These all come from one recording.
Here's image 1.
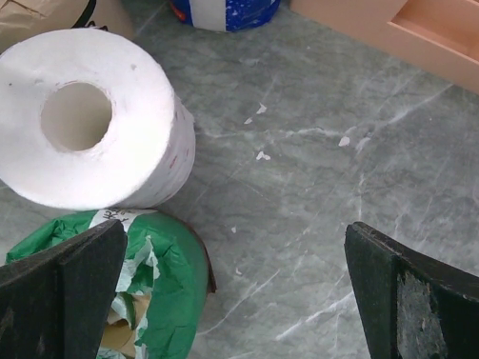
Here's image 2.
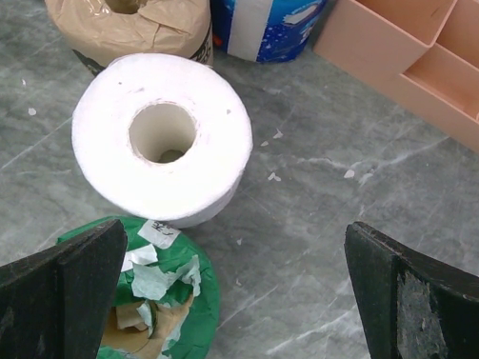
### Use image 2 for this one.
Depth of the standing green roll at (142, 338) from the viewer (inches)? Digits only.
8.2

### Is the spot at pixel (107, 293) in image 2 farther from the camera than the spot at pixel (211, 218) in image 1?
Nope.

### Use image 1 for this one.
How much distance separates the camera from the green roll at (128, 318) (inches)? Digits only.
7.5

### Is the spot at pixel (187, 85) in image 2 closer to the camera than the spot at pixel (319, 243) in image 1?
Yep.

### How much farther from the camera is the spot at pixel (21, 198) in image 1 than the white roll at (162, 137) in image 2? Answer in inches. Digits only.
1.9

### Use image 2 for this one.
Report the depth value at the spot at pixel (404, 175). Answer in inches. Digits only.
14.1

